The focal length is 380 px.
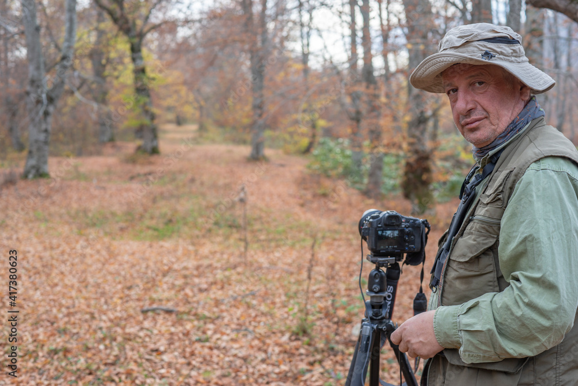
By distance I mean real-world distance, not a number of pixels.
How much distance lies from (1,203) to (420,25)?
9.98 m

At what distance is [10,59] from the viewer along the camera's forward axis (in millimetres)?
18547

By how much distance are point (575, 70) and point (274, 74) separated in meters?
16.6

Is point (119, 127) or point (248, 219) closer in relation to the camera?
point (248, 219)

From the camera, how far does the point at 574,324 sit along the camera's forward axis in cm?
128

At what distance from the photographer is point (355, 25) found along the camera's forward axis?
8.68 meters

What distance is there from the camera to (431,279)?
169cm

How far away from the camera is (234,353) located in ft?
13.1

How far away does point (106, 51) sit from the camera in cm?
1684

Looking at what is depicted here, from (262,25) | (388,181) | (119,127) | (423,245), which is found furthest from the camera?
(119,127)

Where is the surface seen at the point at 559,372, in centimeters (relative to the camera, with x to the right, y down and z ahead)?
(88, 58, 125)

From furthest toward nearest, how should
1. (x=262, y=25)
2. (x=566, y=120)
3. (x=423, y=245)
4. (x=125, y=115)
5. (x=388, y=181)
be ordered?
(x=566, y=120) → (x=125, y=115) → (x=388, y=181) → (x=262, y=25) → (x=423, y=245)

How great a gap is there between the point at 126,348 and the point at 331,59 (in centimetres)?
694

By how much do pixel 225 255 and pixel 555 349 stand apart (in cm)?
616

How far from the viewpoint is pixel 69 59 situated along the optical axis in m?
11.1

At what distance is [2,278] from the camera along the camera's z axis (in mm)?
5246

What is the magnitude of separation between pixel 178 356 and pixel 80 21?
19.2 meters

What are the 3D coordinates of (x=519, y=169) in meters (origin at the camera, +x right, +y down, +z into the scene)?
(0.75, -0.07, 1.24)

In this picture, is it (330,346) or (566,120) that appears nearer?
(330,346)

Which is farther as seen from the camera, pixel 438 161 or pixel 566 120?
pixel 566 120

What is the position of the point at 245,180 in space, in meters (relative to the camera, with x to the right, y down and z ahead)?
(-1.48, -0.41, 12.99)

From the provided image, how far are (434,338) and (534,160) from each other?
69 centimetres

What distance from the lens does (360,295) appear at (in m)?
5.22
